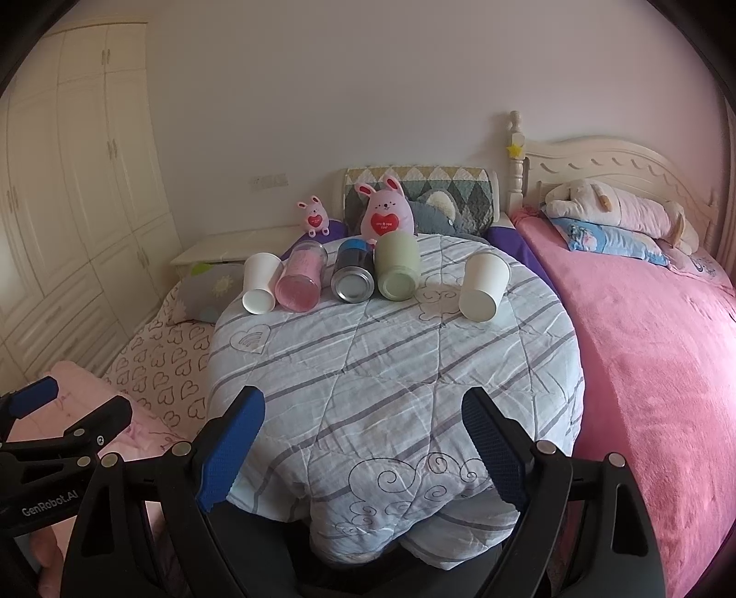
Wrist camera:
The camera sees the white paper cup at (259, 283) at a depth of 15.6 in.
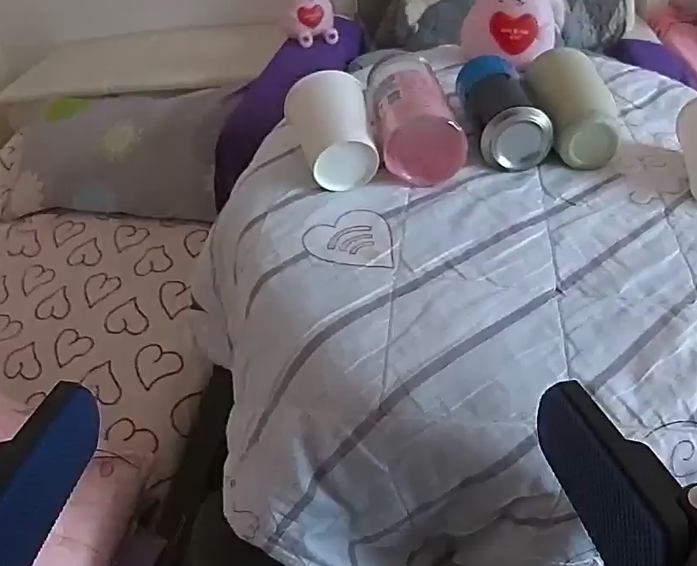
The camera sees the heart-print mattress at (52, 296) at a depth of 37.0 in.
